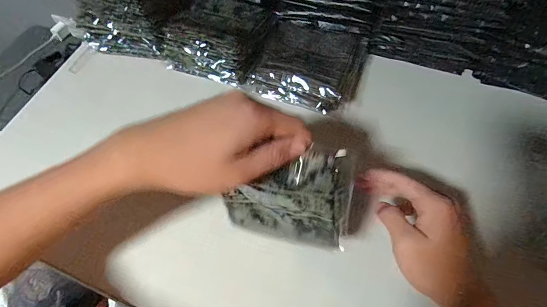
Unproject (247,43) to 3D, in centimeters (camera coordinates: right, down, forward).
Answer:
(-3.9, -16.2, 48.1)

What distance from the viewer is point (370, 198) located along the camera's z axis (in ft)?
1.283

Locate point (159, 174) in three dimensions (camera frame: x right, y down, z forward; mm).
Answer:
(-85, 16, 237)

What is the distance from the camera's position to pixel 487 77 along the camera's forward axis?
49.3 cm

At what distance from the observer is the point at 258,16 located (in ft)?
1.644

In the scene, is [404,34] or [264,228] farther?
[404,34]

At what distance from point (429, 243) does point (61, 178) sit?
31.1 centimetres

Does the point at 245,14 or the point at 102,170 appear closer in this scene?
the point at 102,170

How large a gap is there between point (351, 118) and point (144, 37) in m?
0.329

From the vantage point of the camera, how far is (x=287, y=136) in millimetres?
261

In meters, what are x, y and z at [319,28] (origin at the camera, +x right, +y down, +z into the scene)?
(0.071, -0.197, 0.522)

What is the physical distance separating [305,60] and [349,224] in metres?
0.244

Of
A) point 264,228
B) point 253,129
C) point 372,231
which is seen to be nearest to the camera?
point 253,129

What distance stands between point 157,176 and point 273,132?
3.68 inches

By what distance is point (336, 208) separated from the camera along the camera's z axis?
287mm

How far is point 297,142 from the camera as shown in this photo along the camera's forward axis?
26.6cm

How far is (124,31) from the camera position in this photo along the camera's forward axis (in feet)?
1.552

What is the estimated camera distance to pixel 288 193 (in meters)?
0.287

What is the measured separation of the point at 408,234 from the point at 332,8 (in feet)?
1.158

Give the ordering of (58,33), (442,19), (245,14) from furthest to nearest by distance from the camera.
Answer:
1. (58,33)
2. (245,14)
3. (442,19)

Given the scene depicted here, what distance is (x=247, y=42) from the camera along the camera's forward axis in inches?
18.95

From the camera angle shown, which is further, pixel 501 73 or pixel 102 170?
pixel 501 73

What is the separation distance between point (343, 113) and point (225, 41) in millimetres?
199
